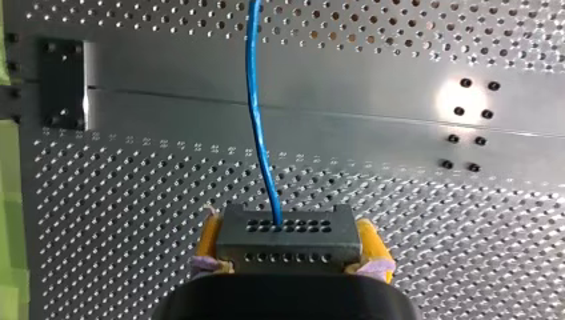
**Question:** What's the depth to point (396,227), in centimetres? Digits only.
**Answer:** 47.9

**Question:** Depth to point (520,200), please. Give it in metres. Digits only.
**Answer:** 0.464

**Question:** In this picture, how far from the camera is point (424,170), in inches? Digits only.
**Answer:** 18.1

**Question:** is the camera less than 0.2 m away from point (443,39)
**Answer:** No.

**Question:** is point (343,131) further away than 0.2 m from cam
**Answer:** Yes.

